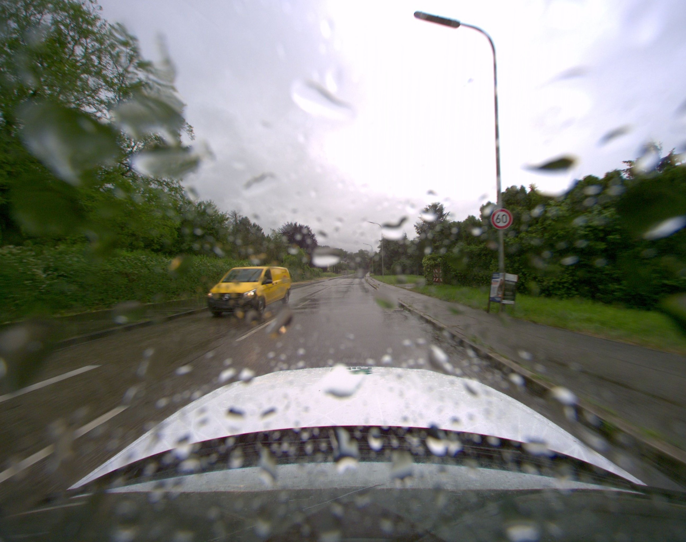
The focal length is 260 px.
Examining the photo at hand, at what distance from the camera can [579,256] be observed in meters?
9.12

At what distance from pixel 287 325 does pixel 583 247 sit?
1015 cm

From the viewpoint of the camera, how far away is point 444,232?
1816 centimetres

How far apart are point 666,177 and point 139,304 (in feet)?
66.9

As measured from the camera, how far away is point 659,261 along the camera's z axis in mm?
6698

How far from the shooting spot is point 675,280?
252 inches

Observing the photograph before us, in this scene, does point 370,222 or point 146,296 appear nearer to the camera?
point 146,296

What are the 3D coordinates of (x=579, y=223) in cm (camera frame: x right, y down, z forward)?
(758, -149, 839)

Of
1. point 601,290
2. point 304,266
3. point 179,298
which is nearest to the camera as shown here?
point 601,290

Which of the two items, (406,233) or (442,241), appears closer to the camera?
(442,241)

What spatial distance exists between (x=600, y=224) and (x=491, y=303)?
429 cm

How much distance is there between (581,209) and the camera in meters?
9.16

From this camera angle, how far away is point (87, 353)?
5168 millimetres

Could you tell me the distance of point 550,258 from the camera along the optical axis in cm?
1018

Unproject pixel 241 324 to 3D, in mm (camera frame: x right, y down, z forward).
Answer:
(-4034, 2060, 9725)

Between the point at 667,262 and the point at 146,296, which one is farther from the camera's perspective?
the point at 146,296

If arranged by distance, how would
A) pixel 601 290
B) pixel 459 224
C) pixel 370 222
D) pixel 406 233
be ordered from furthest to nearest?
pixel 406 233
pixel 370 222
pixel 459 224
pixel 601 290

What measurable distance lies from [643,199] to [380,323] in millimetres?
9102

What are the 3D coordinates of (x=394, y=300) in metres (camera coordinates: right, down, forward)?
(2.39, 1.56, 13.06)

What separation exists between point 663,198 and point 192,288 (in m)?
20.3

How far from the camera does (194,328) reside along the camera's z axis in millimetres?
7351

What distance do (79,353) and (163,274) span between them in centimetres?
936

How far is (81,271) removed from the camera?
9920 mm
